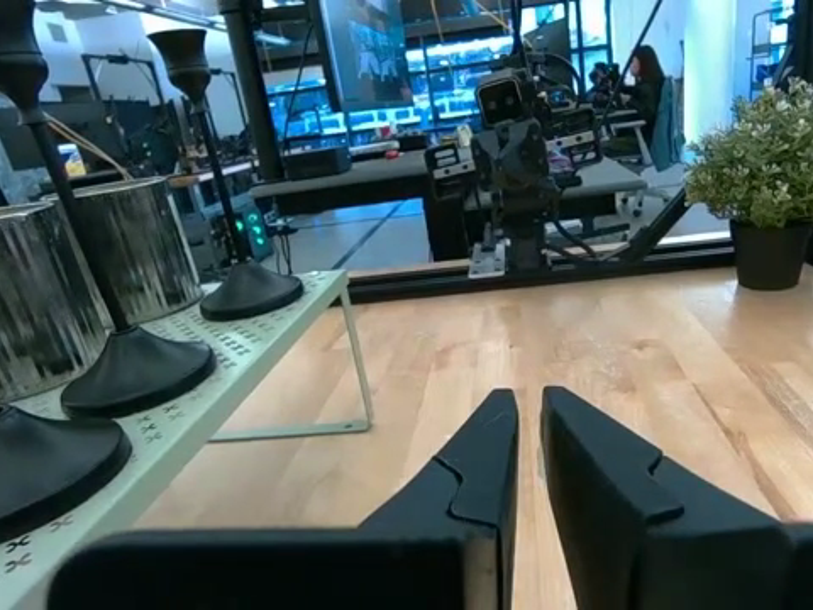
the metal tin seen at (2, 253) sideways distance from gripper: 9.3 inches to the left
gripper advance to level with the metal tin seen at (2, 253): 6.2 inches
